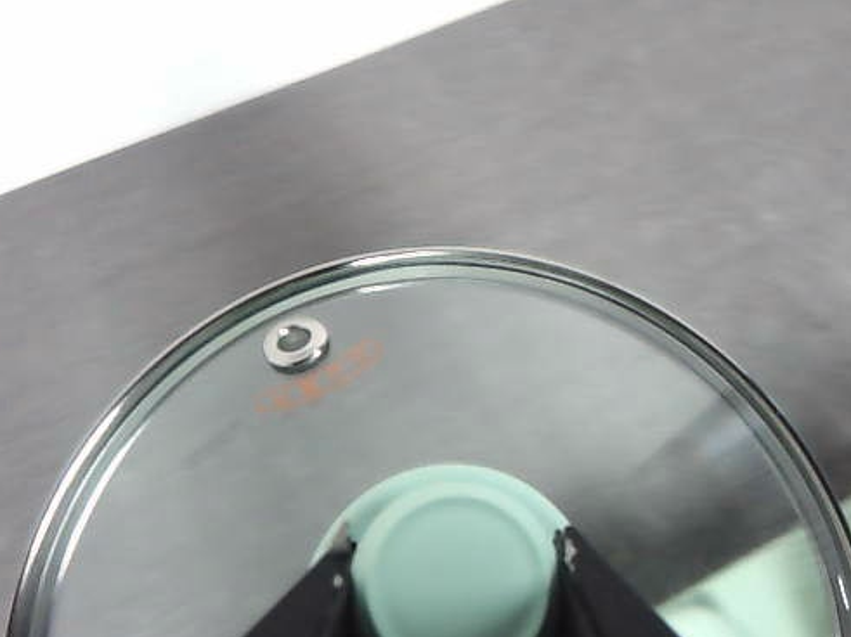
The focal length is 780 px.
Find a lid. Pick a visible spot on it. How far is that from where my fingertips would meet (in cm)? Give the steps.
Where the fingertips would meet: pixel (463, 560), depth ≈ 12.3 cm
Lid: pixel (245, 487), depth ≈ 18.0 cm
Forward = object depth − fingertip depth = 18.0 − 12.3 = 5.7 cm
Right of the fingertips ≈ -4.9 cm
Down from the fingertips ≈ -0.3 cm
Total distance = √(forward² + right² + down²) = √(5.7² + (-4.9)² + (-0.3)²) = 7.5 cm
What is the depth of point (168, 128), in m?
0.486
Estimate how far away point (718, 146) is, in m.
0.477
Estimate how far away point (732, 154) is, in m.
0.475
